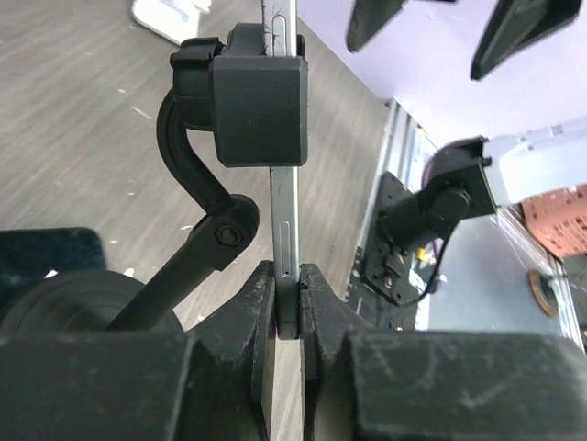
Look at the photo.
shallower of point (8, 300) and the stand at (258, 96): the stand at (258, 96)
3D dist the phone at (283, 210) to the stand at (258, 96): 33 mm
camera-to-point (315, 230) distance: 435 mm
